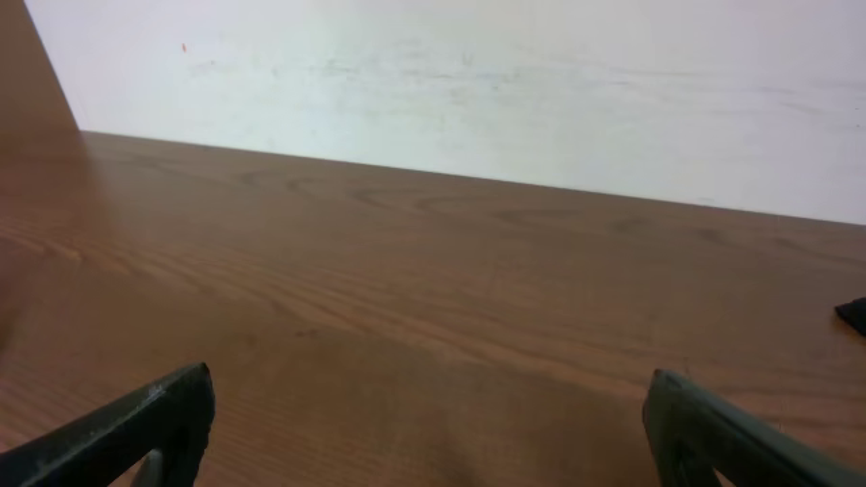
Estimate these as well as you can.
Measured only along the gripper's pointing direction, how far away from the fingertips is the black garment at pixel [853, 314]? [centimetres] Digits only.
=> 23.3
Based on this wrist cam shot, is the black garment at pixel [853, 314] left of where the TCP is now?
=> No.
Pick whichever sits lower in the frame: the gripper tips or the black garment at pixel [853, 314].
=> The gripper tips.
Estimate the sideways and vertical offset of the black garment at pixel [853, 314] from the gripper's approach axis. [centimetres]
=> 34.8 right and 13.3 down
